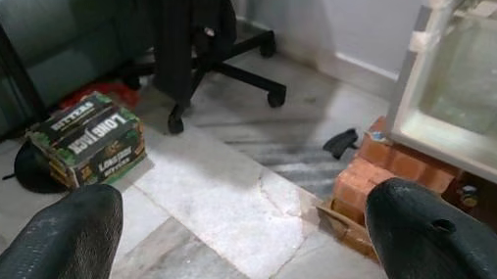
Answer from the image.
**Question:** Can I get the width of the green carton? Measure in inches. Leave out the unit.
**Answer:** 10.0

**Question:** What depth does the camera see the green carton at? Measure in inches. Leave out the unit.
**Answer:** 38.7

